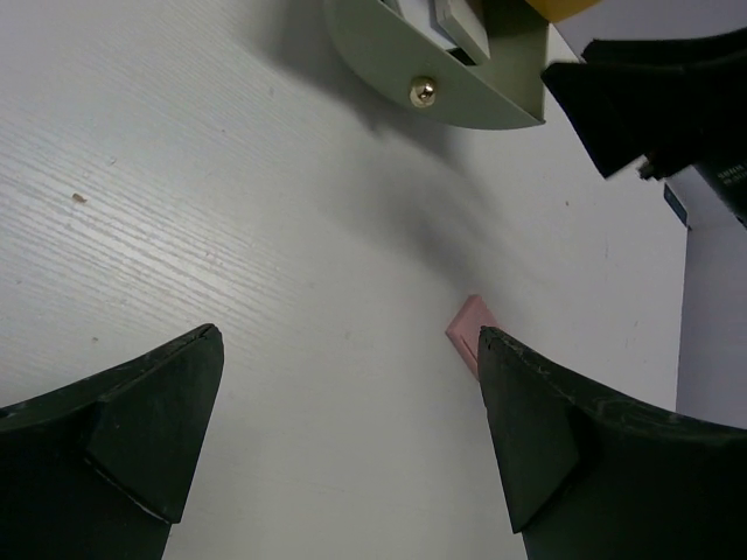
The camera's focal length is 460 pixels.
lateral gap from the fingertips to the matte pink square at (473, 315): 10.8 centimeters right
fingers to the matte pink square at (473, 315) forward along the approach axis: 17.3 centimeters
